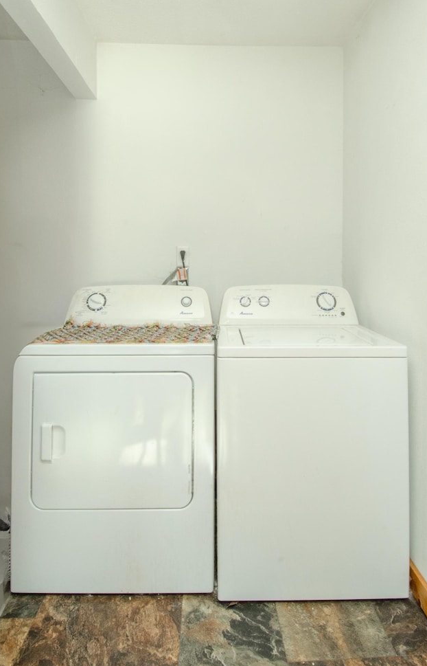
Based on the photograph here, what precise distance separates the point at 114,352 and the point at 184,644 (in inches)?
34.0

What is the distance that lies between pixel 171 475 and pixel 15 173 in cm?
165

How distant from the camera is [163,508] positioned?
4.77 feet

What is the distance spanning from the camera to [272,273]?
2258 millimetres

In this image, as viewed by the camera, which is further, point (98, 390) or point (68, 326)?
point (68, 326)

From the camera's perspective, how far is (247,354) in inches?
55.6

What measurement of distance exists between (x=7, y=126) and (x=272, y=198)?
1313mm

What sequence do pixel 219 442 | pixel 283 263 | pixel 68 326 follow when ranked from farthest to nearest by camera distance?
pixel 283 263 > pixel 68 326 > pixel 219 442

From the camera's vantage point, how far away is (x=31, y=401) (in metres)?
1.46

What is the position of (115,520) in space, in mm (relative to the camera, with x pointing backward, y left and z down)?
(-1454, 312, 598)

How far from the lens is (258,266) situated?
225 cm

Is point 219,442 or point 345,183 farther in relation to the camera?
point 345,183

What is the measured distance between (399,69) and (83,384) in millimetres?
1515

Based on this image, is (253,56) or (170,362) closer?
(170,362)

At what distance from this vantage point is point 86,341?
1.52m

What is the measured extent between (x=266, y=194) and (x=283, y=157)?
197mm

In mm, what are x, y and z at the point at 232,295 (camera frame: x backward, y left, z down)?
(-2003, -83, -166)

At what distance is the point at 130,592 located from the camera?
1465 mm

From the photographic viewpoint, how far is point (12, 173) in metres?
2.18

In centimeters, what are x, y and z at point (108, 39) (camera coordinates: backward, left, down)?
(-212, 49, -137)

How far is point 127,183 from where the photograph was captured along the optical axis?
2205 millimetres

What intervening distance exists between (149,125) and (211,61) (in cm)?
42

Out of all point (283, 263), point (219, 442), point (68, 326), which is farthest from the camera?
point (283, 263)
